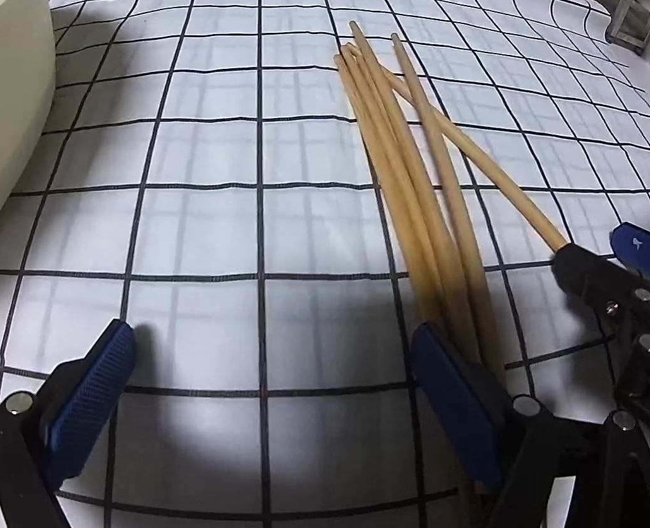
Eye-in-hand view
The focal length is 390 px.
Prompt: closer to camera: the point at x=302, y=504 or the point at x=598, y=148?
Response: point at x=302, y=504

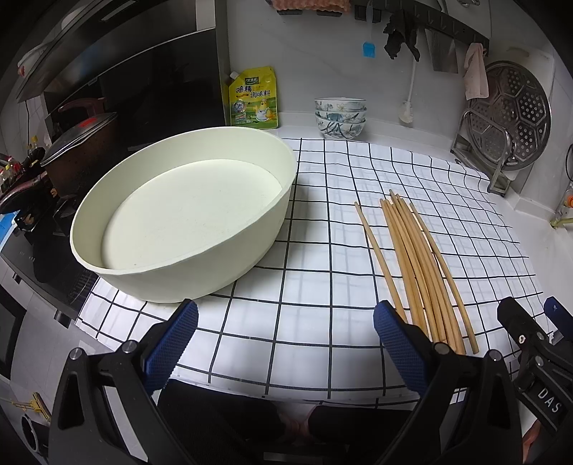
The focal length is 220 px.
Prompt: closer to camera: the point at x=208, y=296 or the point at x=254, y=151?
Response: point at x=208, y=296

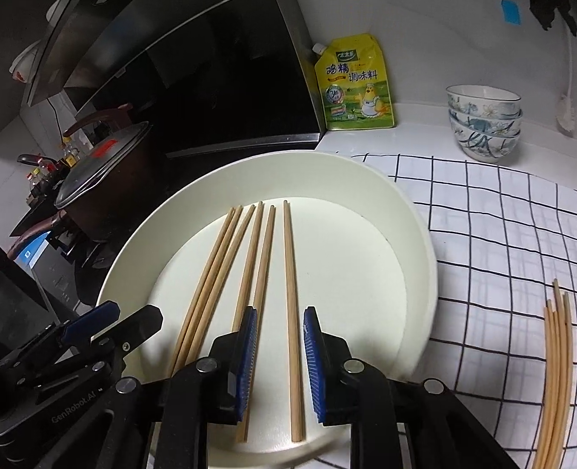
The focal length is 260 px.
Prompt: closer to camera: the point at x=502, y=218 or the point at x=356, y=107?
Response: point at x=502, y=218

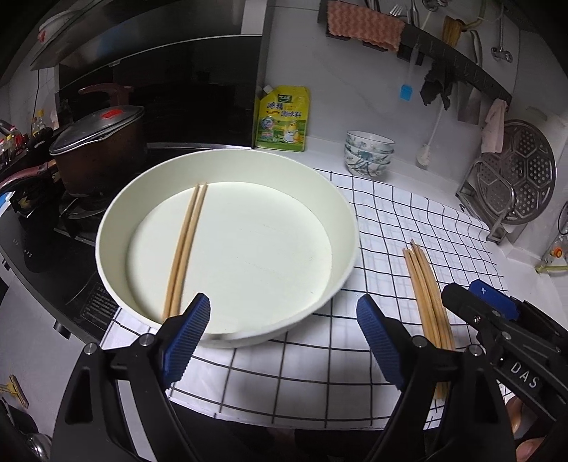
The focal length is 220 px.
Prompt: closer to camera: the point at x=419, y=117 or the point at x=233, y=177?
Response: point at x=233, y=177

